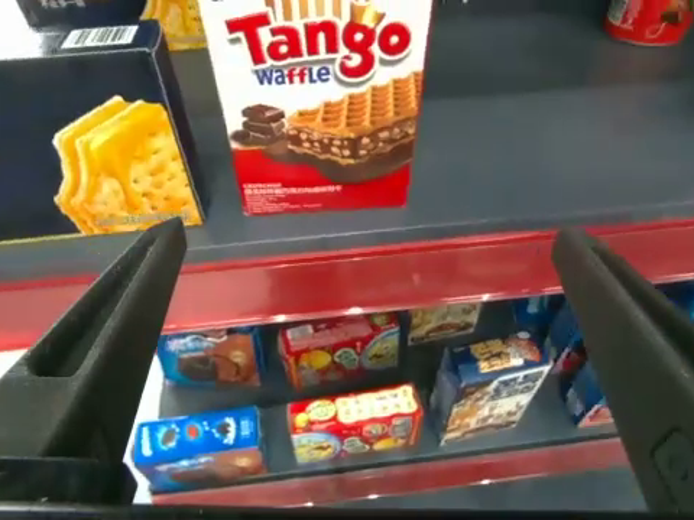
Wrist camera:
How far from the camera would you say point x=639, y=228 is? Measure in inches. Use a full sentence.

Measured from the camera, point x=639, y=228 is 11.1 inches away.

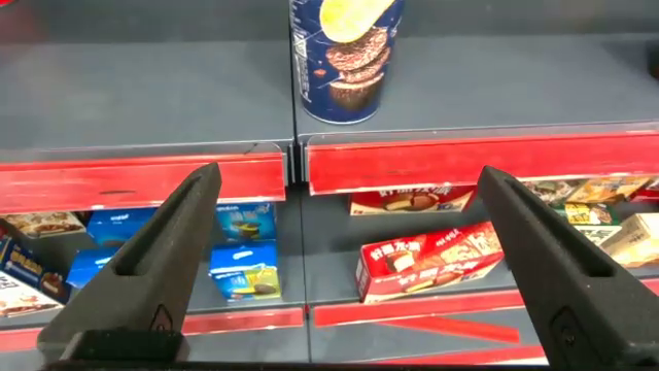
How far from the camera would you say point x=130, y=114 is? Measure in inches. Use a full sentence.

Measured from the camera, point x=130, y=114 is 10.6 inches away.

